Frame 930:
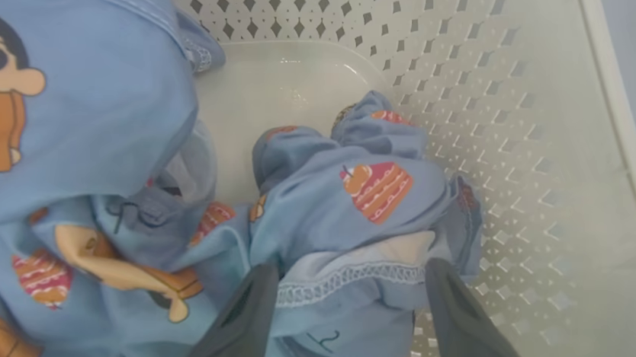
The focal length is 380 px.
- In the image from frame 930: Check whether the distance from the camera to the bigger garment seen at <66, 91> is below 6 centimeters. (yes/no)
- No.
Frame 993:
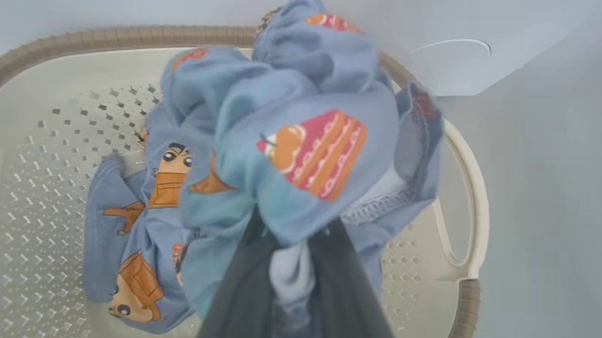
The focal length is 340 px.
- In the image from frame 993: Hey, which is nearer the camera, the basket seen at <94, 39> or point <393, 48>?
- The basket seen at <94, 39> is closer to the camera.
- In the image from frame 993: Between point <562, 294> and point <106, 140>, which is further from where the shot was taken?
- Farther: point <562, 294>
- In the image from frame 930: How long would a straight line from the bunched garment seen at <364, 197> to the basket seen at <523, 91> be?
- My estimate is 7.4 centimeters.
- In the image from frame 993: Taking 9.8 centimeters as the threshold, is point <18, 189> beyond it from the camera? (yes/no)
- Yes.
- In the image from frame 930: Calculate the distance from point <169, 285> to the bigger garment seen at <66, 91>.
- Best guess: 5.8 centimeters.
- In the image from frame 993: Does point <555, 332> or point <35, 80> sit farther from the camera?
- Point <555, 332>, by depth.
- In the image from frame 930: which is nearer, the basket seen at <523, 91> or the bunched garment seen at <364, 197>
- It looks like the bunched garment is nearer.
